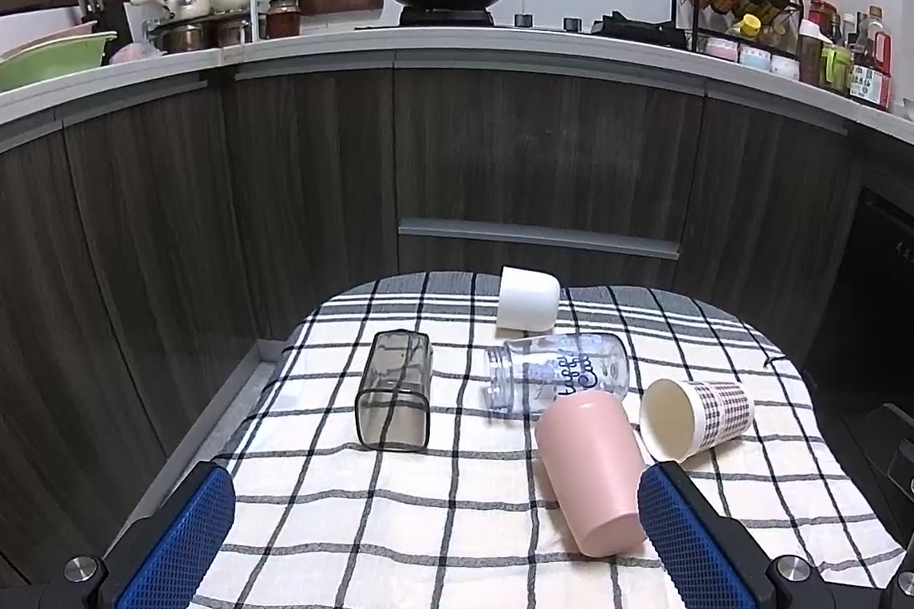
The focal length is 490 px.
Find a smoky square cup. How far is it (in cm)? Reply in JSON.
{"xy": [393, 397], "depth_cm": 37.2}
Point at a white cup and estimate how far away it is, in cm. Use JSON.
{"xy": [525, 300], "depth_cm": 51.6}
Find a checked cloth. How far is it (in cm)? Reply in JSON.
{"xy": [410, 598], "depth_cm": 28.2}
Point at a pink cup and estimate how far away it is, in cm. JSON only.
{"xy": [590, 480], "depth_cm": 30.2}
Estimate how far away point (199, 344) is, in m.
0.968
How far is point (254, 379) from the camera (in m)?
1.229
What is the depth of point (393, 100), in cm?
86.9
